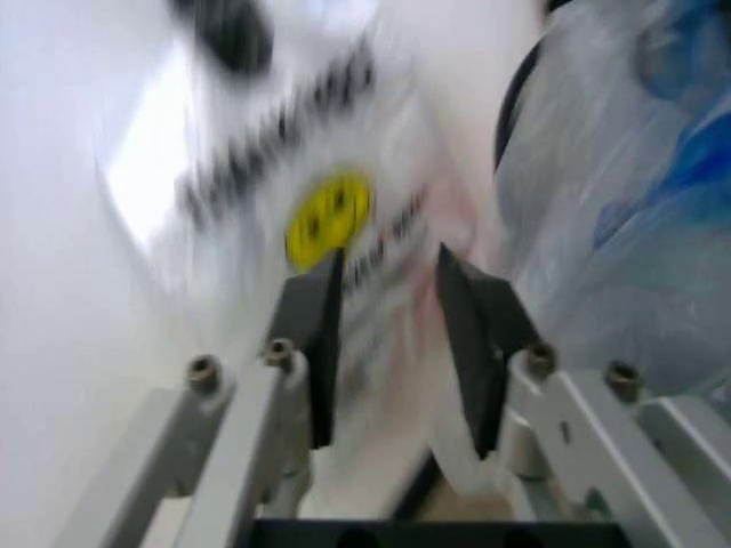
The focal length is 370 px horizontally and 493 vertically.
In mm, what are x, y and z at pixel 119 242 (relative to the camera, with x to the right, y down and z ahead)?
(-233, -24, 351)

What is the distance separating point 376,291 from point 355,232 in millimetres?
56

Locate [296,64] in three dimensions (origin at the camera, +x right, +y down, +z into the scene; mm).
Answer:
(-73, -173, 403)

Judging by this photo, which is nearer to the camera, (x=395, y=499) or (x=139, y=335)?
(x=139, y=335)

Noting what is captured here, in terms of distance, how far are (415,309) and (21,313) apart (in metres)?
0.38

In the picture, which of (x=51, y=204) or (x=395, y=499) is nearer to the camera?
(x=51, y=204)

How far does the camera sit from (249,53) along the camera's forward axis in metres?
0.38

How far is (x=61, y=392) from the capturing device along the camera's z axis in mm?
333

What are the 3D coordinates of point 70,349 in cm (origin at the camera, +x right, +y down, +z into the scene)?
(-26.8, 5.1, 33.5)

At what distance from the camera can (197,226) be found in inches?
13.70

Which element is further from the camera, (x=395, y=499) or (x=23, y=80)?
(x=395, y=499)

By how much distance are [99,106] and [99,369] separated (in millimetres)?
184

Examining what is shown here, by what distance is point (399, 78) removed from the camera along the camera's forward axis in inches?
17.39

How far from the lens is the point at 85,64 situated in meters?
0.33

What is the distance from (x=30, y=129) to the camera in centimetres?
31.5

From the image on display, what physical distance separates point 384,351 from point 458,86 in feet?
1.08

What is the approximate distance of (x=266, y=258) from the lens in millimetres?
378

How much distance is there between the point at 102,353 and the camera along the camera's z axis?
347 millimetres

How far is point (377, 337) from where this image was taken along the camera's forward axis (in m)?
0.43

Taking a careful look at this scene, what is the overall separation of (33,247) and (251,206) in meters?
0.19
